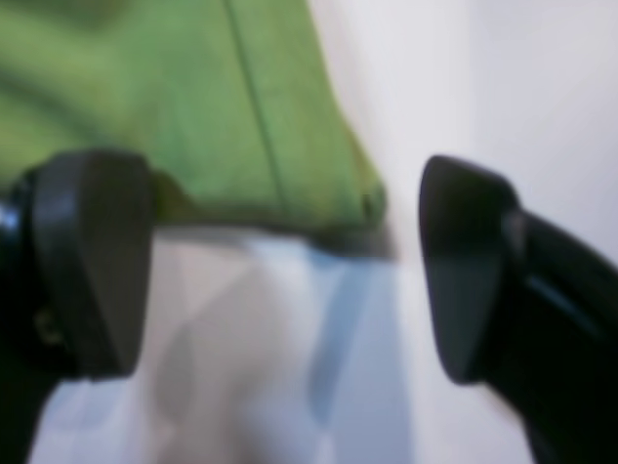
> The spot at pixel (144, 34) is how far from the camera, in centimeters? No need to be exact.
11 cm, roughly.
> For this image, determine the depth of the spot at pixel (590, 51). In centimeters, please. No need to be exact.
Approximately 15 cm.
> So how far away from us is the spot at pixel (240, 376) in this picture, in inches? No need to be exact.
Maybe 5 in.
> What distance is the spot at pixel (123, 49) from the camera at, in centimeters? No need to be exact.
The spot at pixel (123, 49) sits about 10 cm away.
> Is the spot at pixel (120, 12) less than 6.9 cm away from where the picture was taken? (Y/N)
N.
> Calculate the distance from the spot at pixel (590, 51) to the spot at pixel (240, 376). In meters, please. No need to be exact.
The distance is about 0.13 m.
